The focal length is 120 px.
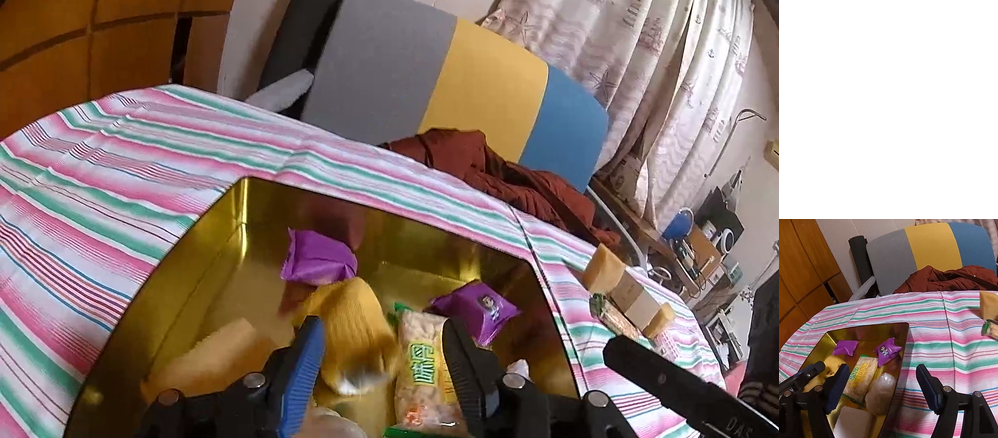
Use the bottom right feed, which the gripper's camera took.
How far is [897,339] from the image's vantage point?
0.26 m

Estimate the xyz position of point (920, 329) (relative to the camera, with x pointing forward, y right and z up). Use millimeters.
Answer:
(267, 76, -3)

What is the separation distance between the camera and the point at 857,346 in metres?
0.30

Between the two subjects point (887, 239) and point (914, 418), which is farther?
point (887, 239)

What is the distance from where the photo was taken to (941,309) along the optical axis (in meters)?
0.30

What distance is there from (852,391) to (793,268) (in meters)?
1.06

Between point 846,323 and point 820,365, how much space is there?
29.5cm

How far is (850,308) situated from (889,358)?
0.39 meters

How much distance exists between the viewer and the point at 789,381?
88 millimetres

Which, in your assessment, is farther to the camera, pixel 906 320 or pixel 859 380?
pixel 906 320

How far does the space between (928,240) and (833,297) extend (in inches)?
41.28

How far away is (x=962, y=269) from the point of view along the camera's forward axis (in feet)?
1.42

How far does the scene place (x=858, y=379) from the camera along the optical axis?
19.5cm

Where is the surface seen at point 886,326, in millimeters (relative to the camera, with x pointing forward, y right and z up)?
(253, -5, 4)

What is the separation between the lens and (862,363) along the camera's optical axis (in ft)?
0.75

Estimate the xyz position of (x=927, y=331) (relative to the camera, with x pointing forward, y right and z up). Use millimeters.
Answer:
(256, 90, -6)

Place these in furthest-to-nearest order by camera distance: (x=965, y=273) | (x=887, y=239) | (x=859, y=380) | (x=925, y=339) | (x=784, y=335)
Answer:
(x=887, y=239) → (x=784, y=335) → (x=965, y=273) → (x=925, y=339) → (x=859, y=380)

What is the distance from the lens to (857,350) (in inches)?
11.51

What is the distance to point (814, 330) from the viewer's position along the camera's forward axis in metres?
0.53

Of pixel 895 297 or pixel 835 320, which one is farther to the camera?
pixel 835 320

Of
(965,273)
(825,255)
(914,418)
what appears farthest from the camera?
(825,255)

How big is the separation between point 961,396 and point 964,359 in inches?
5.78

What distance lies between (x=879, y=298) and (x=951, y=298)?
0.29m
